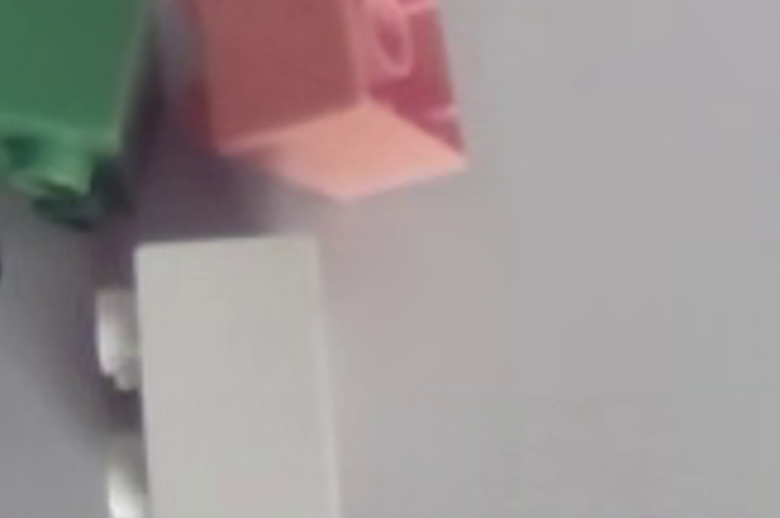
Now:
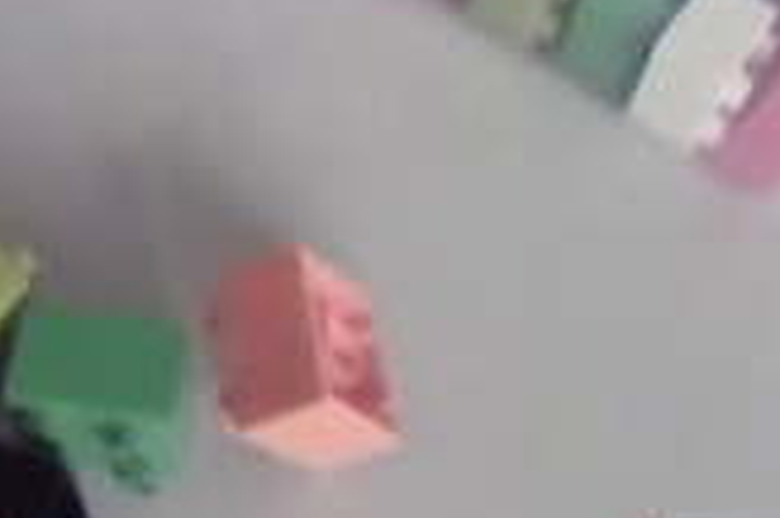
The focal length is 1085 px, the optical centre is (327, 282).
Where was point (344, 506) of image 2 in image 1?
[375, 254]
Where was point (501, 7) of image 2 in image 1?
out of view
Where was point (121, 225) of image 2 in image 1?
out of view
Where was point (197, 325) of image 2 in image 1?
out of view
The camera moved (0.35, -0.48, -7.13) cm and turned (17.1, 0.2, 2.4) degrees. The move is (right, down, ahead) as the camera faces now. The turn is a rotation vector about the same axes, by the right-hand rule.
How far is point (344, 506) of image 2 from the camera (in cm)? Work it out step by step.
Match in image 1: (375, 254)
Lens distortion: small
Without the rotation = (375, 254) rotated by (-17.1, -0.2, -2.4) degrees = (379, 583)
Disparity in y = 583 − 506 = 77 px
Pixels from centre = 583 − 282 = 301 px
Depth = (focal length × move down − pixels from centre × move ahead) / disparity = (1085 × (-0.48) − 301 × (-7.13)) / 77 = (-520.8 − (-2146.13)) / 77 = 1625.33 / 77 = 21.1 cm
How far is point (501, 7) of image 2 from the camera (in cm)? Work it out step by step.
Match in image 1: out of view, so can't triangulate
Depth ≈ 26.2 cm
